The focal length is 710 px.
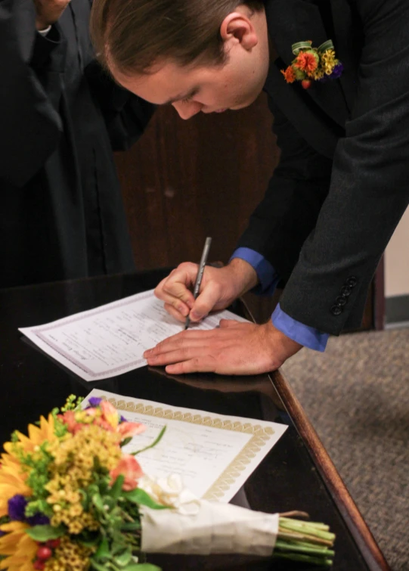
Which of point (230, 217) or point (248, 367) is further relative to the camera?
point (230, 217)

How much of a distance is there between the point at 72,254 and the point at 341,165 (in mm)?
994

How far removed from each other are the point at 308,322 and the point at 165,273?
492 mm

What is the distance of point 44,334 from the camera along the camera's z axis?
4.19ft

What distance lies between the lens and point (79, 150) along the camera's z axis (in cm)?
187

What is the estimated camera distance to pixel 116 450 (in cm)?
60

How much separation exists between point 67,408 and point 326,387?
6.52 ft

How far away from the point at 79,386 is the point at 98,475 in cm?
52

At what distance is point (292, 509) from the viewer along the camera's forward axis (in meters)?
0.79

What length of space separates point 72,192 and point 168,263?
982mm

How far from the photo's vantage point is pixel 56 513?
569 millimetres

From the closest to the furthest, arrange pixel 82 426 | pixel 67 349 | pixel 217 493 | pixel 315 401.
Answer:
pixel 82 426, pixel 217 493, pixel 67 349, pixel 315 401

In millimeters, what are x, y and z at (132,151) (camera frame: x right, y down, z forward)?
(-265, -494, 2605)

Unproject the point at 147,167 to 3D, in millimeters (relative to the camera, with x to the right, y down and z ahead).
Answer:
(-213, -442, 2646)

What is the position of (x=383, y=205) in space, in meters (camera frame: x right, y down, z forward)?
(0.27, -0.12, 1.05)

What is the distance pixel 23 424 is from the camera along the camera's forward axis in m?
1.00

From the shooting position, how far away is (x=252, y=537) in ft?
2.28

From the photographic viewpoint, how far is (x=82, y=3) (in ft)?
6.07

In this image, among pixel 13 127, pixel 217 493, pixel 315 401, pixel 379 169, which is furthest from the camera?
pixel 315 401

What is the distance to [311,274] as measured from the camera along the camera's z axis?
43.5 inches

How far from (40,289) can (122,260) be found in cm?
56

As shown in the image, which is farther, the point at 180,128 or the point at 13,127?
the point at 180,128
